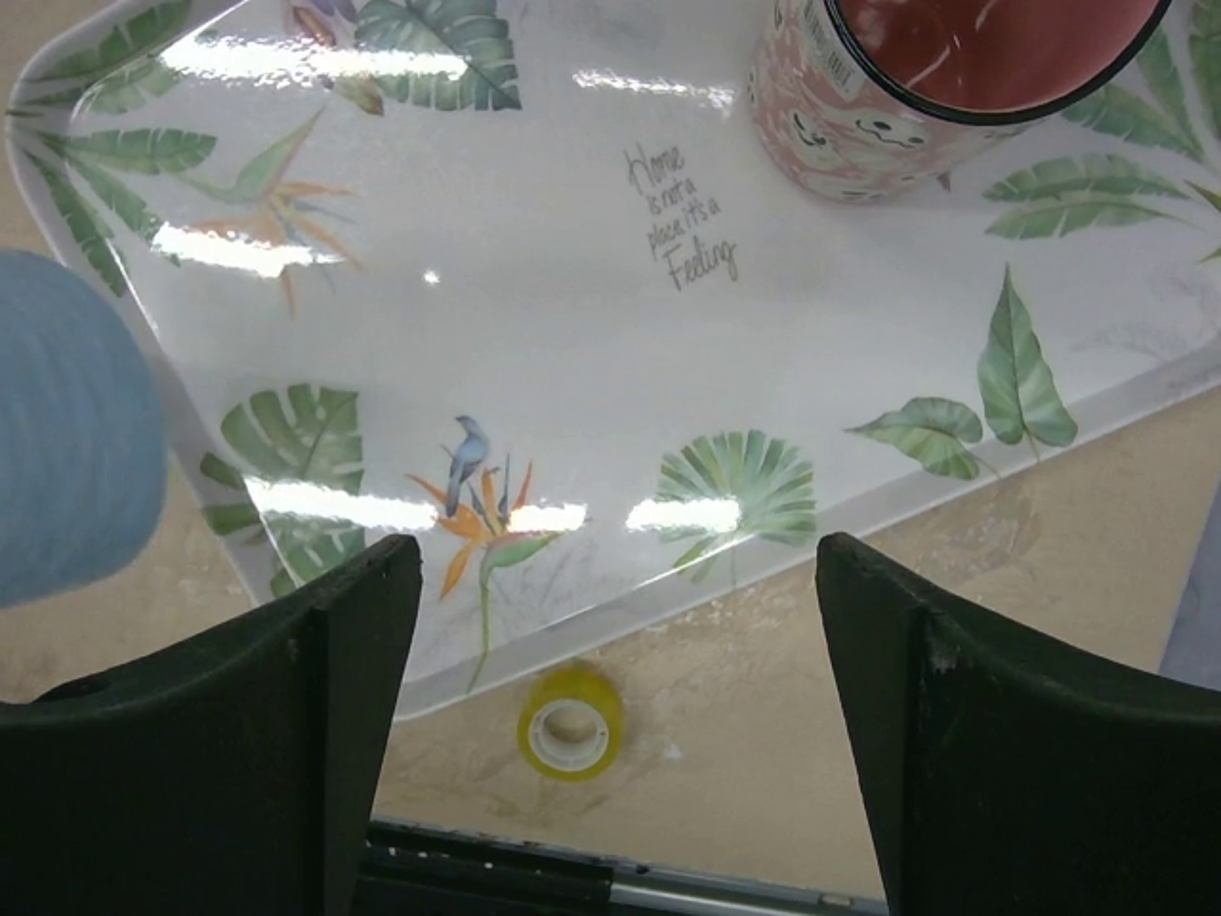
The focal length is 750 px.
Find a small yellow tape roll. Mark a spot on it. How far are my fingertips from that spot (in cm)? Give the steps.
Where the fingertips would meet: at (617, 547), depth ≈ 15.0 cm
Small yellow tape roll: at (575, 687), depth ≈ 33.4 cm
Forward = object depth - fingertip depth = 33.4 - 15.0 = 18.4 cm
Right of the fingertips ≈ -2.0 cm
Down from the fingertips ≈ 8.2 cm
Distance = √(forward² + right² + down²) = √(18.4² + (-2.0)² + 8.2²) = 20.2 cm
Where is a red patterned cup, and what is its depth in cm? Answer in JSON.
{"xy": [874, 94], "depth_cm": 18.1}
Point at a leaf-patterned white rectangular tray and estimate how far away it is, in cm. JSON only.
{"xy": [468, 275], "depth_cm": 30.5}
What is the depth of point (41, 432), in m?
0.179
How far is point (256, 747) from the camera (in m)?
0.084
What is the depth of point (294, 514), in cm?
33.1
